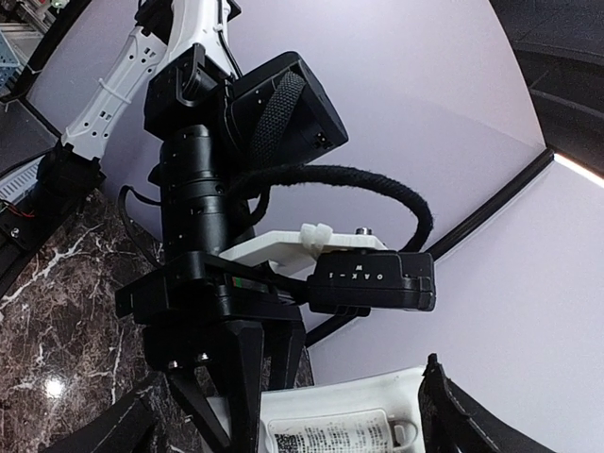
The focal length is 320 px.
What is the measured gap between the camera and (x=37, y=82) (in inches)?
19.48

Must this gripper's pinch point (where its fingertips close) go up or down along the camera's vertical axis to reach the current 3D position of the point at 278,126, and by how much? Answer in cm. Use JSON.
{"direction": "up", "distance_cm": 10.5}

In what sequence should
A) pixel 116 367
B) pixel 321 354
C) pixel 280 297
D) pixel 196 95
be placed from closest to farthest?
1. pixel 280 297
2. pixel 196 95
3. pixel 116 367
4. pixel 321 354

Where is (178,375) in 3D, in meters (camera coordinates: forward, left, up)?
(0.140, 0.056, -0.072)

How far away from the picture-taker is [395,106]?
63.5 centimetres

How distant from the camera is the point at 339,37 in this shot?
544 mm

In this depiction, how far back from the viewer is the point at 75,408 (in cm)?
29.3

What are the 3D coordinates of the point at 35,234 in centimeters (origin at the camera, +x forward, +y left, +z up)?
(38.6, 39.4, -1.1)

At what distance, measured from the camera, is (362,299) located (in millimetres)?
122

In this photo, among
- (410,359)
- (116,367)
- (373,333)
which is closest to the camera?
(116,367)

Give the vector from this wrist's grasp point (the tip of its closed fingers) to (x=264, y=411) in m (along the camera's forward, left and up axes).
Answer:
(0.040, 0.014, -0.034)

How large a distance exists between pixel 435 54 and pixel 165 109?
61.6 cm

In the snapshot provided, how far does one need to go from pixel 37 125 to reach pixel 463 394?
777 millimetres

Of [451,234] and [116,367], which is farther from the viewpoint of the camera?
[451,234]

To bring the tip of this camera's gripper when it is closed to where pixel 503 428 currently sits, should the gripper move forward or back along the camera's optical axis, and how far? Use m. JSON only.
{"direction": "back", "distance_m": 0.039}

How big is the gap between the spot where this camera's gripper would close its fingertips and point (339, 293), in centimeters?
4.5

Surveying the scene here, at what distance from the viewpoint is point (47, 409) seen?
0.857ft

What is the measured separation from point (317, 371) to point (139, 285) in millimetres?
833

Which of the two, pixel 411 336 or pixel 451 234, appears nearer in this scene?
pixel 411 336

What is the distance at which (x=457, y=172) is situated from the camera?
29.27 inches

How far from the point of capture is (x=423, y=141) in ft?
2.250

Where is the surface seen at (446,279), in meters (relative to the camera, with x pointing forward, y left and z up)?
(0.779, -0.404, -0.137)

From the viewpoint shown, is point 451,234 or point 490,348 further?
point 451,234

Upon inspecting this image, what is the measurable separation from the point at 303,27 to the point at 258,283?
0.547 meters

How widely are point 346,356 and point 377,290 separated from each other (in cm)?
79.5

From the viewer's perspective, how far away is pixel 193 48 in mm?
218

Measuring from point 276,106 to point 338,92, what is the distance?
0.499 metres
